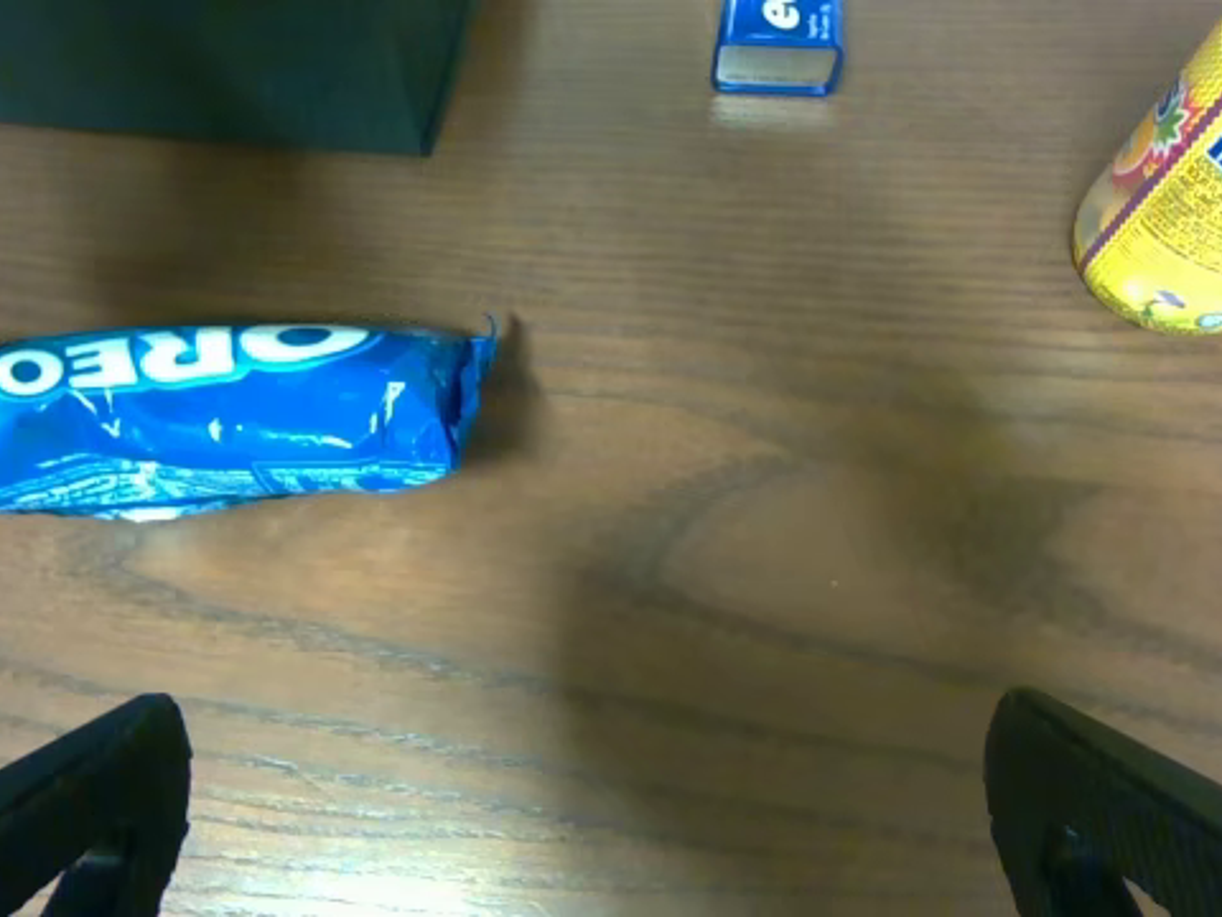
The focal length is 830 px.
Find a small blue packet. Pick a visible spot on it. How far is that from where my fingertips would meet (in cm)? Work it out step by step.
Where the fingertips would meet: pixel (573, 758), depth ~ 9.5 cm
Small blue packet: pixel (777, 52), depth ~ 25.0 cm
Forward = object depth - fingertip depth = 25.0 - 9.5 = 15.5 cm
Right of the fingertips ~ 6.2 cm
Down from the fingertips ~ -15.7 cm
Distance = sqrt(forward**2 + right**2 + down**2) = sqrt(15.5**2 + 6.2**2 + (-15.7)**2) = 22.9 cm
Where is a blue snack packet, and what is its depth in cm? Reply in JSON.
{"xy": [138, 424], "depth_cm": 18.3}
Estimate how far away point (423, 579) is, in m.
0.21
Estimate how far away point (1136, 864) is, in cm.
6.8
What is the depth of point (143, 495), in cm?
19.9
